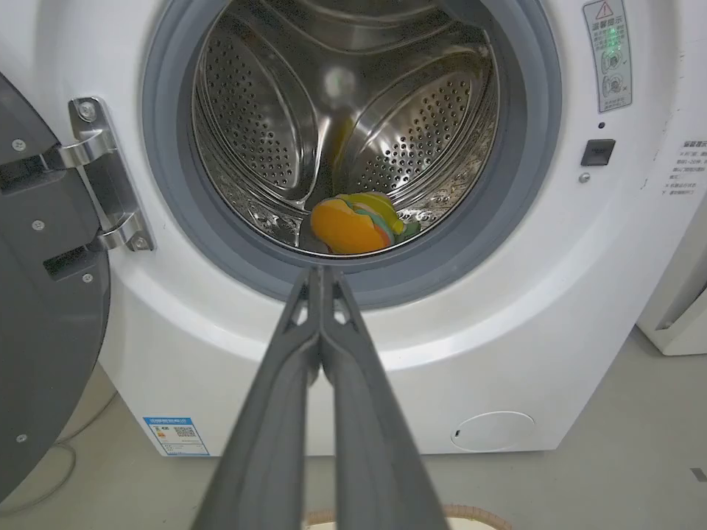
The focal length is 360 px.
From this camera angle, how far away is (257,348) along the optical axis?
421 mm

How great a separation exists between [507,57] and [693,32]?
0.388 feet

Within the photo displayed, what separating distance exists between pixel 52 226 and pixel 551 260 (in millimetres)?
440

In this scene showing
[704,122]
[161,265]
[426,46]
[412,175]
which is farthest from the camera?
[412,175]

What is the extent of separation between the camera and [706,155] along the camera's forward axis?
0.964ft

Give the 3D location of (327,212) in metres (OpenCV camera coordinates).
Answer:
(-0.046, -0.087, 0.597)

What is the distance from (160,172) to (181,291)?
136 mm

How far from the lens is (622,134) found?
0.301 m

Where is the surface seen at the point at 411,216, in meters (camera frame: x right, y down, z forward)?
(0.105, -0.090, 0.686)

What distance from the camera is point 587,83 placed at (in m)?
0.277

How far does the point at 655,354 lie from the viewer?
747 millimetres

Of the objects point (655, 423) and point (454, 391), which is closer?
point (454, 391)

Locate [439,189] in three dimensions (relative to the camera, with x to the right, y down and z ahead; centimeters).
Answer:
(15.5, -14.0, 67.9)

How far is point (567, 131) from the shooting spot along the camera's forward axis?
0.981 feet

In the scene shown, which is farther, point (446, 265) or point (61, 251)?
point (446, 265)

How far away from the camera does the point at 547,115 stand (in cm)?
28.6

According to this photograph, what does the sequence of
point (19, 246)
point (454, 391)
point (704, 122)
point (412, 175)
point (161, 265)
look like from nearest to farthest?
point (19, 246), point (704, 122), point (161, 265), point (454, 391), point (412, 175)

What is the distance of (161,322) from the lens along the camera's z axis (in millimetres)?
377

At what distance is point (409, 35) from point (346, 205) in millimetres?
289

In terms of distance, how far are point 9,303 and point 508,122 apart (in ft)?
1.413

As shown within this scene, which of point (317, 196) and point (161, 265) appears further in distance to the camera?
point (317, 196)

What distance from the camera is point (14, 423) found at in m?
0.280

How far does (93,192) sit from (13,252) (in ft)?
0.275
